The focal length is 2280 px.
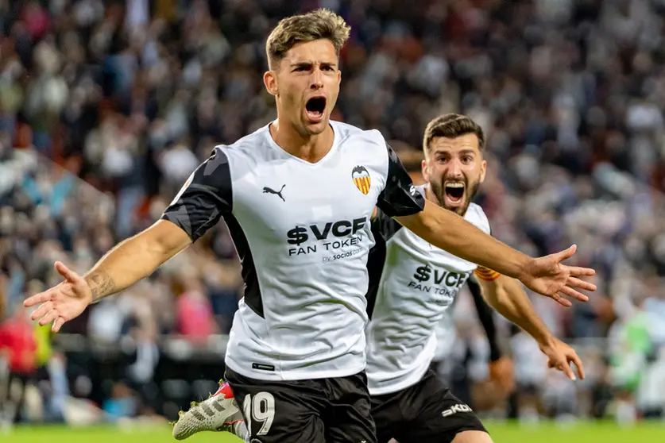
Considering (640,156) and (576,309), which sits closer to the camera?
(576,309)

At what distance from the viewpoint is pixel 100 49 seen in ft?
138

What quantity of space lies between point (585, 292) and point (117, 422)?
27.3 feet

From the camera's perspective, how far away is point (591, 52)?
4934 centimetres

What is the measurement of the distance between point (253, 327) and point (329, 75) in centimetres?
127

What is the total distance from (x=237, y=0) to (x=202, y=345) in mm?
17815

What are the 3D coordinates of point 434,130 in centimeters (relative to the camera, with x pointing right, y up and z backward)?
(64, 57, -1435)

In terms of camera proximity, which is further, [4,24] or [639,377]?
[4,24]

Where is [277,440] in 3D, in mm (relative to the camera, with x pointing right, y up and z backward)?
(-254, -1015, -10555)

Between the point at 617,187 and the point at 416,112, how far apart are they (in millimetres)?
4143

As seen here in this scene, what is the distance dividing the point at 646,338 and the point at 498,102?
13.4m

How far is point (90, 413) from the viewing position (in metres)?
30.1

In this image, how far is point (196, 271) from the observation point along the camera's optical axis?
33.1 m

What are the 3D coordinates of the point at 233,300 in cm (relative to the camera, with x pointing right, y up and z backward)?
(-142, -113, -3247)

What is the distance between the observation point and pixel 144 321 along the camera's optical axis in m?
30.1

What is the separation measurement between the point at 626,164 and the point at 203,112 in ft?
28.7

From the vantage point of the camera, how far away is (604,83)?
4778 centimetres

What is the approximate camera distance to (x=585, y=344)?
32937mm

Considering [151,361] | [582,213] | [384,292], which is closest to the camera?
[384,292]

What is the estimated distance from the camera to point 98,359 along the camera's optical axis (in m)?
29.8

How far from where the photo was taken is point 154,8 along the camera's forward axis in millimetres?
45406

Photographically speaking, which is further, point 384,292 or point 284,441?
point 384,292

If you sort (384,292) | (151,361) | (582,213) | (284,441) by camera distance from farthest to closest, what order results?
(582,213) > (151,361) > (384,292) > (284,441)
